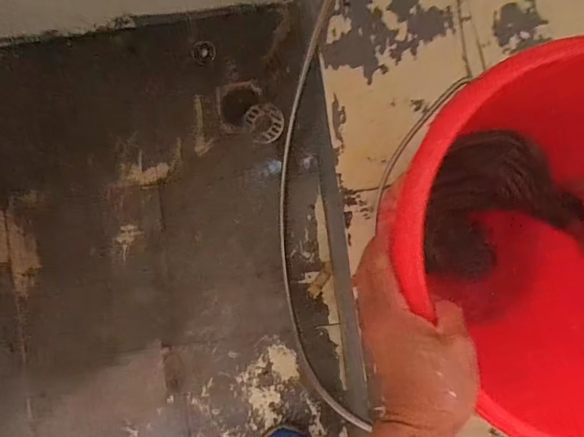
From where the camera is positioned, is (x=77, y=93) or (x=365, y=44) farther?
(x=77, y=93)

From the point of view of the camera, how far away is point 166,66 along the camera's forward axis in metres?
0.76

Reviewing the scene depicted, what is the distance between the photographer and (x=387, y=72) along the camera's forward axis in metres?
0.57

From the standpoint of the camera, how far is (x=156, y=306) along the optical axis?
31.11 inches

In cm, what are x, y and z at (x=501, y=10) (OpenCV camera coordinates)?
(28.5, -28.3, 56.8)

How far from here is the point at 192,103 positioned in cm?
77.1

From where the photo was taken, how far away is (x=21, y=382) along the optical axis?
2.618ft

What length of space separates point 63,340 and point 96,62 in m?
0.53

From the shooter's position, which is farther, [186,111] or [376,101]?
[186,111]

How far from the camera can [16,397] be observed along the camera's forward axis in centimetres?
79.9

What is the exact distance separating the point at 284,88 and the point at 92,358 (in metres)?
0.64

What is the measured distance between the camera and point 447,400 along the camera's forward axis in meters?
0.26

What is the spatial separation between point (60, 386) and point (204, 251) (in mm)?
388

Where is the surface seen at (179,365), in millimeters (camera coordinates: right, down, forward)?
(-210, 276, 782)

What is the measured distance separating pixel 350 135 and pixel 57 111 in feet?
1.88

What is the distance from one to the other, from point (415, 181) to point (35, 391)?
849 mm

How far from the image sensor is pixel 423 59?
56.9 centimetres

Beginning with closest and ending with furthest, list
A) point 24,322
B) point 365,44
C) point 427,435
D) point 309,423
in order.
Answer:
1. point 427,435
2. point 365,44
3. point 309,423
4. point 24,322

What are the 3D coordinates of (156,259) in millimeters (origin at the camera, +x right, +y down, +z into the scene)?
(-255, 78, 788)

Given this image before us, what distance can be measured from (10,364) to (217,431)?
41.5cm

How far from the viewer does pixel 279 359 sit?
753 millimetres

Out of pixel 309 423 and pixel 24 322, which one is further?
pixel 24 322

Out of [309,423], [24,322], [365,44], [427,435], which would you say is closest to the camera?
[427,435]
